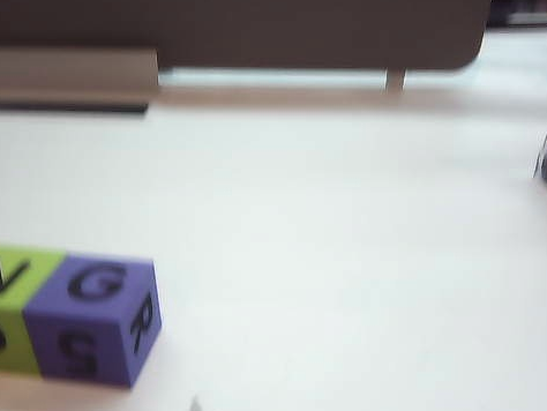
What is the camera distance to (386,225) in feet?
1.379

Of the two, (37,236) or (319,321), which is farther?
(37,236)

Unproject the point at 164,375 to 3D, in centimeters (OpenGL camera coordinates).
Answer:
(-5.9, -9.2, -27.9)

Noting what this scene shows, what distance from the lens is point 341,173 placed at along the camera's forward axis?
1.645 ft

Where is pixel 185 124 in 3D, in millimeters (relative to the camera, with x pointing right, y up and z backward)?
(-102, 94, -608)

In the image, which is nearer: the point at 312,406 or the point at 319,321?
the point at 312,406

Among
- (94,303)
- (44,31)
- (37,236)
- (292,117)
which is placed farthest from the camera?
(44,31)

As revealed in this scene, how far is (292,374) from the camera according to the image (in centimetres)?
28.2

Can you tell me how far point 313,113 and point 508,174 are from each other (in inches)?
9.33

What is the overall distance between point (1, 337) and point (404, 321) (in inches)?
8.95

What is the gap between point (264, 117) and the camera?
630 mm

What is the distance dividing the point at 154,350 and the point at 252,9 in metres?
0.512

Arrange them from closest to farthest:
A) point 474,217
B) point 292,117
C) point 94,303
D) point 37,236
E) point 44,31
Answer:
point 94,303
point 37,236
point 474,217
point 292,117
point 44,31

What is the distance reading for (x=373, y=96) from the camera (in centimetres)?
69.8

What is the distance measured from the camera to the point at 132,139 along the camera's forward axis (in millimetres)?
565

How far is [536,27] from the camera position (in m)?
1.089

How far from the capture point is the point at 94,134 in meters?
0.577

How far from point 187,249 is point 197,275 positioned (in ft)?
0.112

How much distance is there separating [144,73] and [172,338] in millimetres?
476

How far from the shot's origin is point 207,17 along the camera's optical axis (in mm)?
689

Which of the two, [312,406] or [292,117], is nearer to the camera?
[312,406]

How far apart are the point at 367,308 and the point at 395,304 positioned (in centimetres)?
1.9

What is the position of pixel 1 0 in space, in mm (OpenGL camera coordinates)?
(-350, 263, -681)
